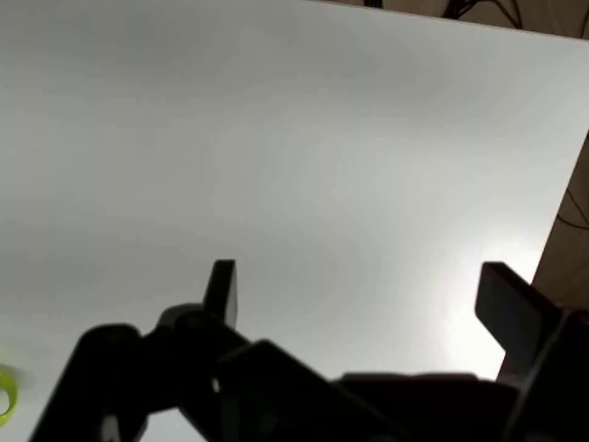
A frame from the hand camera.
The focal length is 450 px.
The spot at pixel 34,220 lies at roughly 42.6 cm from the camera.
The spot at pixel 336,77 appears at a camera distance of 45.6 cm.
From the lens, the spot at pixel 530,244 is about 59.3 cm away.
The estimated depth of the spot at pixel 48,282 from the camera is 45.5 cm.
The spot at pixel 281,258 sits 53.1 cm from the camera.
Straight-line distance, the spot at pixel 530,244 to the spot at pixel 328,152: 30.3 cm.
